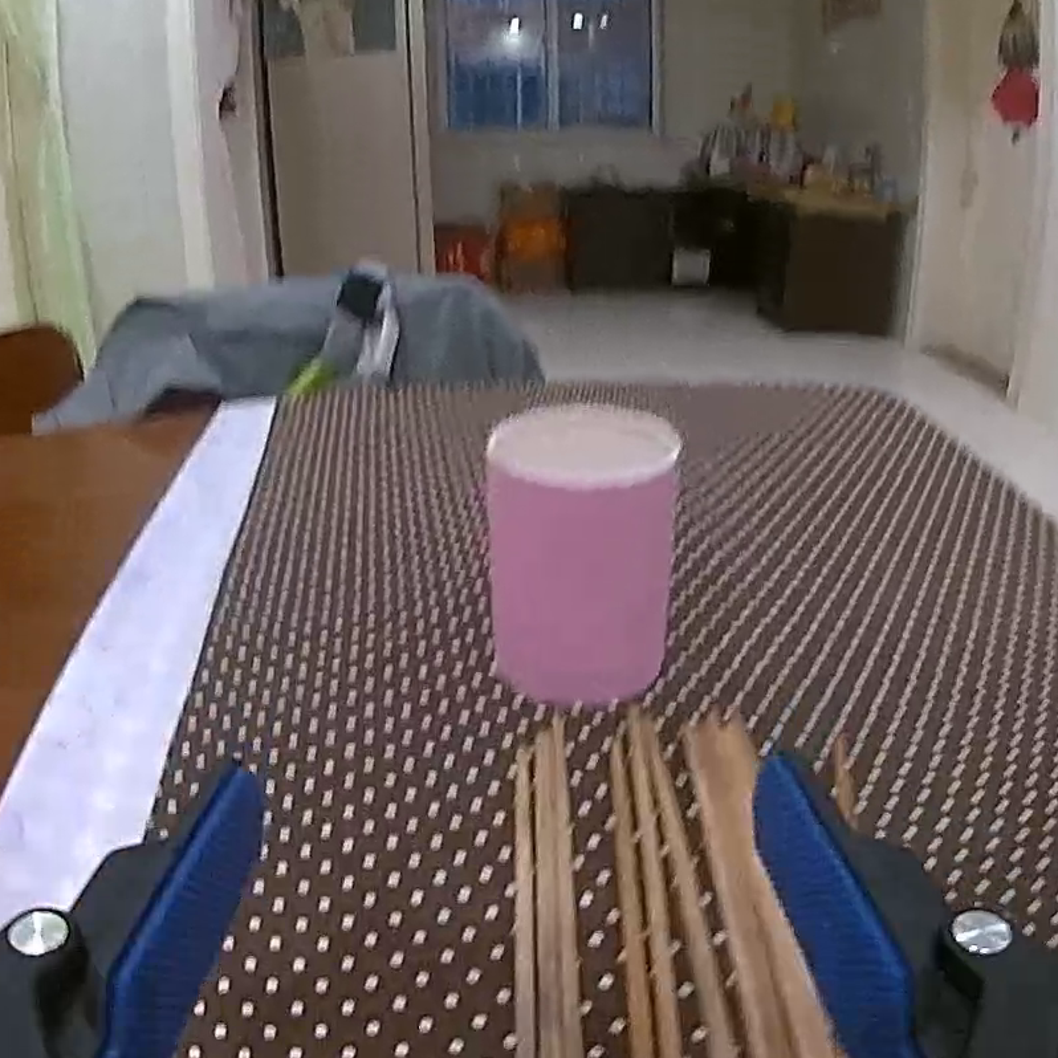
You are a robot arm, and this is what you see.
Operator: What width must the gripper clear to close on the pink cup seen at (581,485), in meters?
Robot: 0.073 m
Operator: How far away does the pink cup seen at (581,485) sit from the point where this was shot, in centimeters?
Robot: 29.5 cm
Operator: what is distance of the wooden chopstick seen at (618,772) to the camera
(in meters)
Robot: 0.304 m
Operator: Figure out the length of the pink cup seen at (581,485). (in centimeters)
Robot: 12.8 cm
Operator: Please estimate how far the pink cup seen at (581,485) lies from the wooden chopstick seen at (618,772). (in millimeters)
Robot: 110 mm
